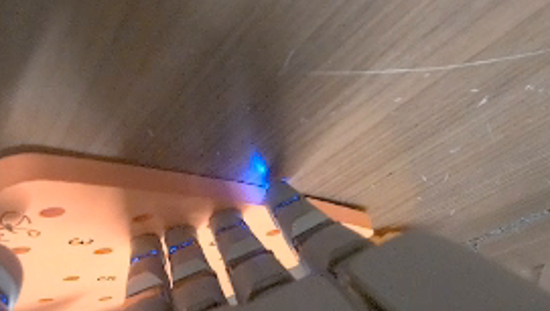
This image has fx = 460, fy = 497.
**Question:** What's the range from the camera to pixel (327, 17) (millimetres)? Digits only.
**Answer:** 111

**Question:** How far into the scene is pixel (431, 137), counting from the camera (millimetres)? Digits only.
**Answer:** 182

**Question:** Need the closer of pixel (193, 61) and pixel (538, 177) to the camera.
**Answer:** pixel (193, 61)

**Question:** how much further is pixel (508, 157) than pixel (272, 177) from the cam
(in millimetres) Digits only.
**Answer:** 50

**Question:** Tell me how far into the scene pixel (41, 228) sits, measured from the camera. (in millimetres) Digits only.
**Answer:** 133

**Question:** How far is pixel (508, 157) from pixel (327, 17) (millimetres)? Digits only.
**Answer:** 142

